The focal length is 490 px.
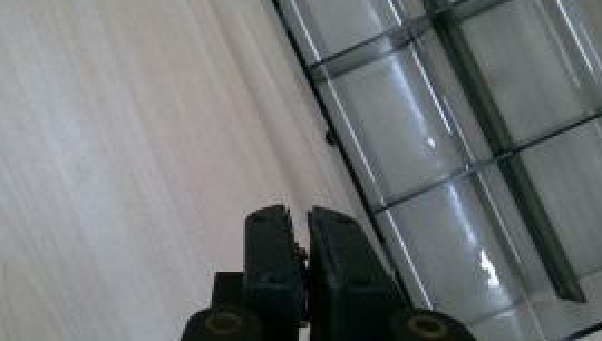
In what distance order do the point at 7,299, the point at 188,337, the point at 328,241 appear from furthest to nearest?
the point at 7,299 → the point at 328,241 → the point at 188,337

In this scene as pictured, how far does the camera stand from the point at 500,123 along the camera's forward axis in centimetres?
21.0

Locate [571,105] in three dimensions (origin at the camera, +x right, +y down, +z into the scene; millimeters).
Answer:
(110, -26, 214)

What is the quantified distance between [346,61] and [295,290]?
0.153 meters

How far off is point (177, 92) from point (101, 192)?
0.180ft

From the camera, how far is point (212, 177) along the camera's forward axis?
206 mm

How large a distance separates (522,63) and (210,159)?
13.6cm

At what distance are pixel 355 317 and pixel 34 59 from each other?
199 millimetres

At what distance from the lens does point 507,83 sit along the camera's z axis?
0.214 metres

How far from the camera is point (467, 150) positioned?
210 mm

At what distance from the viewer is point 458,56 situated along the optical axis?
0.701 feet

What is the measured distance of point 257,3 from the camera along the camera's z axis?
0.215 meters

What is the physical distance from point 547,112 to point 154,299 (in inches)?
7.16

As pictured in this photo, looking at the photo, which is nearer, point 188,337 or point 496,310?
point 188,337

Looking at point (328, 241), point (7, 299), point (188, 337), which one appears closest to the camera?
point (188, 337)

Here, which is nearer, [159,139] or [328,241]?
[328,241]

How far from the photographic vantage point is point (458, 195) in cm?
20.8

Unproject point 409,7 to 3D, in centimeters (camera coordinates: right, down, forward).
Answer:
(4.5, -6.8, 21.6)

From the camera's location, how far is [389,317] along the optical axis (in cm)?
7.2

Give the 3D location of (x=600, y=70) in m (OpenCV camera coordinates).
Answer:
(0.122, -0.041, 0.216)

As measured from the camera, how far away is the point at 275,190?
206mm

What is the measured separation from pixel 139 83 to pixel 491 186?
0.509 feet

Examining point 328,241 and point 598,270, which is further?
point 598,270
